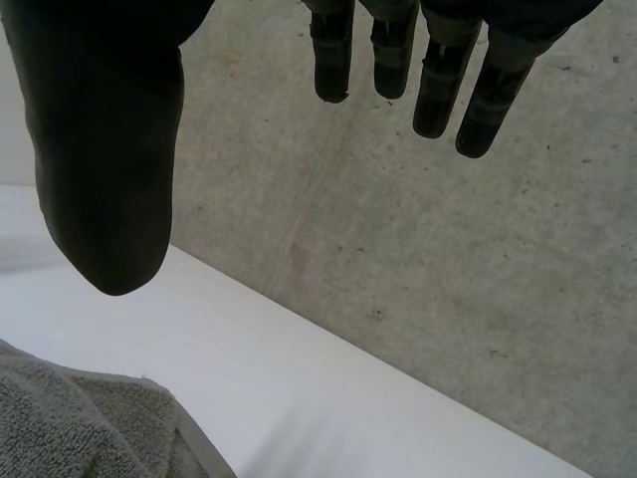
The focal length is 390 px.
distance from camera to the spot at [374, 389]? Approximately 59.7 cm
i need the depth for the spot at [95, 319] Approximately 48.1 cm
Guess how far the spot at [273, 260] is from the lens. Approximately 77.6 cm
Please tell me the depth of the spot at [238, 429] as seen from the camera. Approximately 39.9 cm
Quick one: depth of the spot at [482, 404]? Approximately 66.6 cm
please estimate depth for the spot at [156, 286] Approximately 63.6 cm
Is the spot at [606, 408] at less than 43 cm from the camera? No
